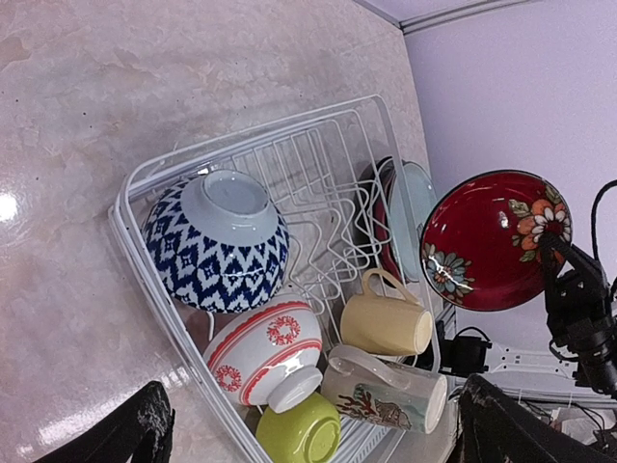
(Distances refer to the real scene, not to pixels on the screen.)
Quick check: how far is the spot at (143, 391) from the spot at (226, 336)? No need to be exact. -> Approximately 6 inches.
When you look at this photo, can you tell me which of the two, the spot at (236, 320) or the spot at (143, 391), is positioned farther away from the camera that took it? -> The spot at (236, 320), by depth.
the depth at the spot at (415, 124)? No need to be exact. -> Maybe 28 inches.
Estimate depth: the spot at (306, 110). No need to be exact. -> I'd estimate 17 inches.
